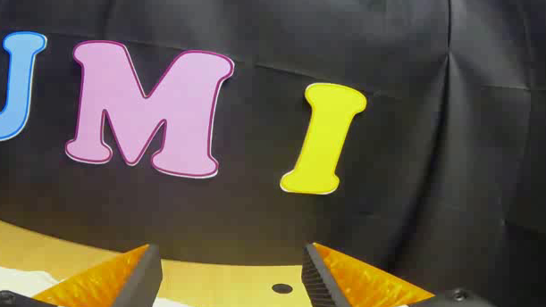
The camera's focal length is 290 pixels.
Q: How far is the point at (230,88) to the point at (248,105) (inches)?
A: 2.4
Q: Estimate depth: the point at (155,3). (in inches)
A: 20.3
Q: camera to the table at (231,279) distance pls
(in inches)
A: 27.4
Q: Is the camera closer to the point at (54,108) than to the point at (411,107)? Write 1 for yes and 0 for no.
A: 1
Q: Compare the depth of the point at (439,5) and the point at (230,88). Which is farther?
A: point at (439,5)
